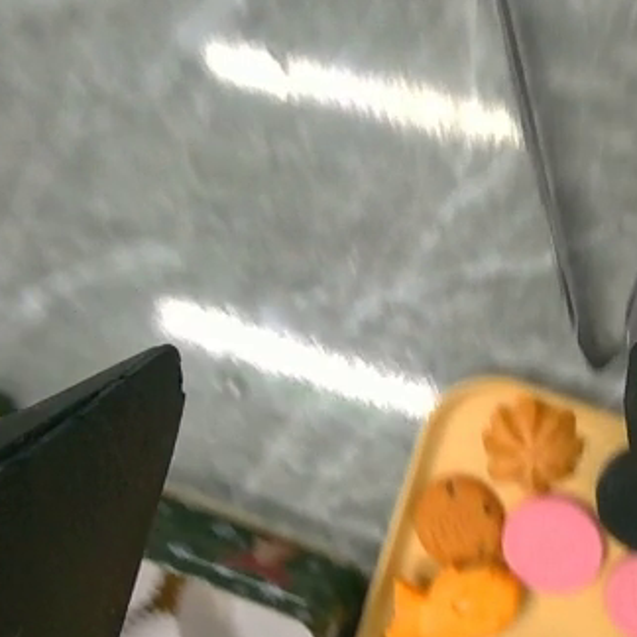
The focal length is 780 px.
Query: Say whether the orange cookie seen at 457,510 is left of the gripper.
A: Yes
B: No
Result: B
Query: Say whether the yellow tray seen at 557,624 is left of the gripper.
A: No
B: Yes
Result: A
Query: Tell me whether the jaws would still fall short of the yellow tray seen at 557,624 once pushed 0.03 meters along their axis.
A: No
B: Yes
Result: A
